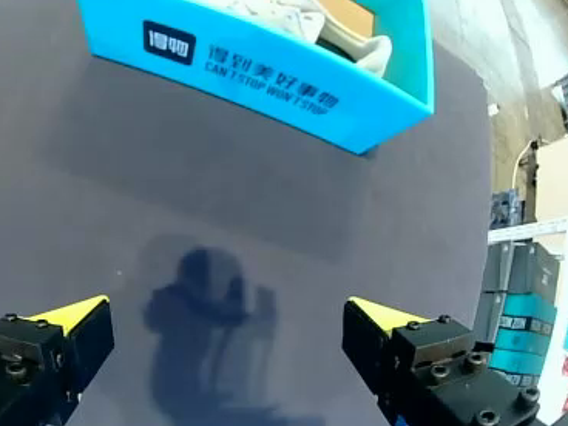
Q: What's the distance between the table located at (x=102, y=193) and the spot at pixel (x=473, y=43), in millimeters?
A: 2722 millimeters.
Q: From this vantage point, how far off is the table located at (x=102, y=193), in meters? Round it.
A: 0.30 meters.
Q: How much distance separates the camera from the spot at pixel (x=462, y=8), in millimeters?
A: 2080 millimeters.
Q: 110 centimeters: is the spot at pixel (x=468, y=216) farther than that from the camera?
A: No.
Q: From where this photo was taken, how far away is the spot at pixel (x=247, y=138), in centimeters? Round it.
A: 37 centimeters.
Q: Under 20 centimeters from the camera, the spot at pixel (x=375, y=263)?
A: No.
